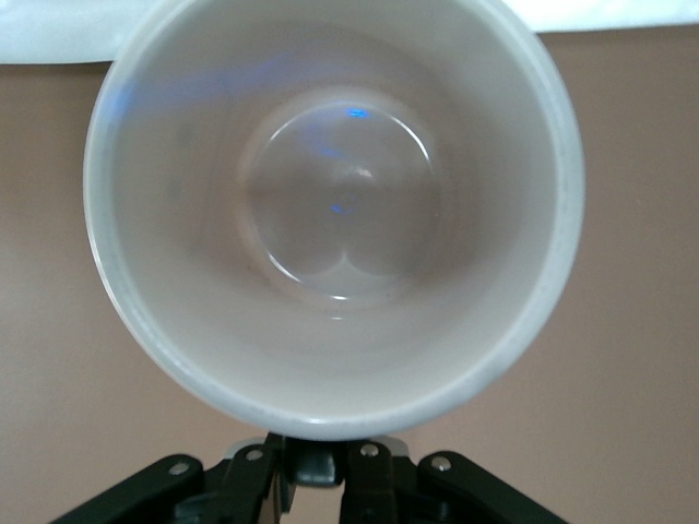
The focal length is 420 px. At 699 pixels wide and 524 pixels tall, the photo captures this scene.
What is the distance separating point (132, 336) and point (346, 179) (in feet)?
0.788

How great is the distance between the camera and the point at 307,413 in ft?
0.277

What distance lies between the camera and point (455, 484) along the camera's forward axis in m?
0.101

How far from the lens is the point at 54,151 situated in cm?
30.2

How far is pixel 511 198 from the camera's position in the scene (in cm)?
10.8

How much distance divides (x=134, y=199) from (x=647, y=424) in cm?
33.7

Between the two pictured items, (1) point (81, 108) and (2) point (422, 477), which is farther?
(1) point (81, 108)

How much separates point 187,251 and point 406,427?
6.9cm

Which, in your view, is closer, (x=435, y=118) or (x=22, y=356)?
(x=435, y=118)

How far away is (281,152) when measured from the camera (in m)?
0.153

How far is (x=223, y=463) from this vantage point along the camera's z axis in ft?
0.398

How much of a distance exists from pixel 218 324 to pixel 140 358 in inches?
10.01

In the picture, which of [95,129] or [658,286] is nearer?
[95,129]

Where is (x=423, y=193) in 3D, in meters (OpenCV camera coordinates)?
(0.026, -0.026, 0.156)

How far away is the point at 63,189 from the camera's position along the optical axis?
305 millimetres

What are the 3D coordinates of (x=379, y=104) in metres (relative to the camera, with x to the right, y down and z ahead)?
(0.010, -0.056, 0.148)

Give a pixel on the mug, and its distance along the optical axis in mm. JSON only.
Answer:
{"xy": [327, 218], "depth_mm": 159}

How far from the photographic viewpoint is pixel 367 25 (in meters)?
0.108
